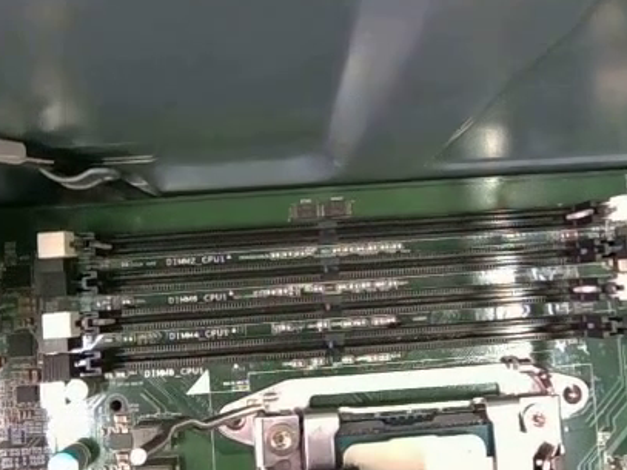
Operator: Camera-to-pixel (427, 65) range? Round it.
Robot: About 10 cm.
Operator: distance from camera to pixel (17, 110)? Round it.
Robot: It's 11 cm away.
Operator: Depth reading at pixel (335, 349)? Round it.
Robot: I'd estimate 17 cm.
Operator: At what distance from the camera does pixel (539, 339) appear? Round it.
Robot: Around 17 cm.
Operator: Is it the case that pixel (601, 74) is closer to the camera than pixel (322, 387)? (Y/N)
Robot: Y
Operator: Estimate how far from the lens pixel (262, 395) is. Round it.
Robot: The camera is 16 cm from pixel (262, 395).
Operator: I'm wondering how far pixel (539, 339) is from pixel (262, 395). Round it.
Robot: Around 8 cm, point to point.
